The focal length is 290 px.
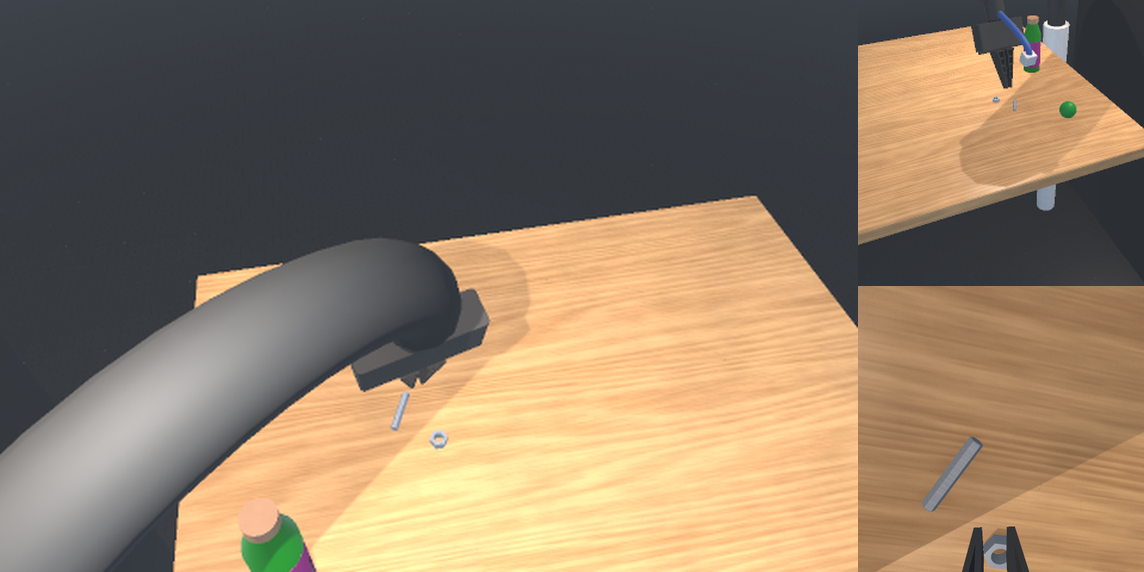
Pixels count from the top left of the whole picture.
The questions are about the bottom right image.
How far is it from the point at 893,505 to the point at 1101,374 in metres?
0.129

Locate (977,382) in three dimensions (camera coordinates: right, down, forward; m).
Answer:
(-0.012, -0.023, 0.142)

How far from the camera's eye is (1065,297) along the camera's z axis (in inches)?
5.34

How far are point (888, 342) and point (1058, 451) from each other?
10.2 centimetres

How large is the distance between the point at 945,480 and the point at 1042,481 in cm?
5.4

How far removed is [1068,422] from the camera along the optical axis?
0.500 feet

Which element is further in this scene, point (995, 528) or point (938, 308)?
point (995, 528)

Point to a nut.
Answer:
(996, 558)

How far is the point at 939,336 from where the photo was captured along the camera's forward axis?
13.4cm

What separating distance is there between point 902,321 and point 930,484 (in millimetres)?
83

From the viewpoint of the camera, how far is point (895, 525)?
0.519 ft

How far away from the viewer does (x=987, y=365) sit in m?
0.140

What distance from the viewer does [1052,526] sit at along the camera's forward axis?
6.65 inches

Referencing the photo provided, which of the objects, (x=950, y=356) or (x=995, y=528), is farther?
(x=995, y=528)

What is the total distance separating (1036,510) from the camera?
0.540 ft

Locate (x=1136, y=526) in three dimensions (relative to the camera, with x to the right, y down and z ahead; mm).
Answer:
(81, 59, 175)

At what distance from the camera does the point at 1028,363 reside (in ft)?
0.466
